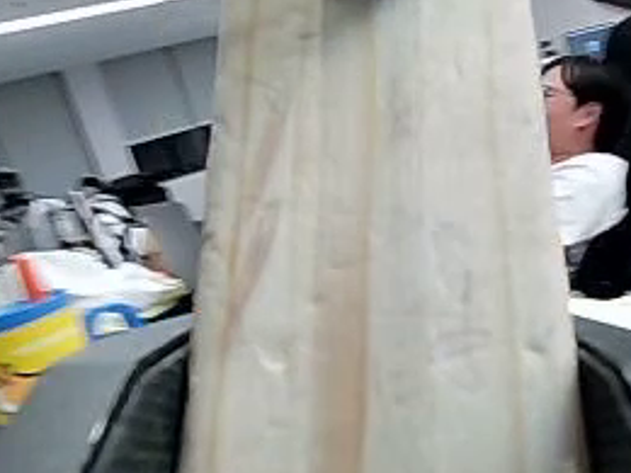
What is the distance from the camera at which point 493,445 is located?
7.2cm

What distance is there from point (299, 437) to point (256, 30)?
5.4cm

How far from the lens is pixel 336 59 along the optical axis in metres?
0.10

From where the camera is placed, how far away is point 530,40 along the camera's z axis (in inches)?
3.77

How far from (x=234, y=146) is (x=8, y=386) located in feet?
1.73

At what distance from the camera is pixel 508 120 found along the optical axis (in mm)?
90

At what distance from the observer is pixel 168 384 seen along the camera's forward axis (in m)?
0.08

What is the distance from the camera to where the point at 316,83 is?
0.310ft

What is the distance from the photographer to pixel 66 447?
64mm

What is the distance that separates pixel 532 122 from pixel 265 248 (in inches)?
1.43

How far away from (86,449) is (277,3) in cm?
6.4

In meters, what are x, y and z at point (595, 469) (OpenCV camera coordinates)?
(0.028, 0.023, 0.070)

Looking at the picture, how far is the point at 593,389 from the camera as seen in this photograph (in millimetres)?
72

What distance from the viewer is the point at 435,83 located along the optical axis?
3.67 inches

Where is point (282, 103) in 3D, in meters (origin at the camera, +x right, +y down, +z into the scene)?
(-0.004, -0.017, 0.093)

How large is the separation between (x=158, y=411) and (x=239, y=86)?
42 mm

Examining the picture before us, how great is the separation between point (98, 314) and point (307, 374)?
583 millimetres

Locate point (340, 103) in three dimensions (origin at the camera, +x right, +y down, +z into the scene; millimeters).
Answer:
(3, -17, 93)
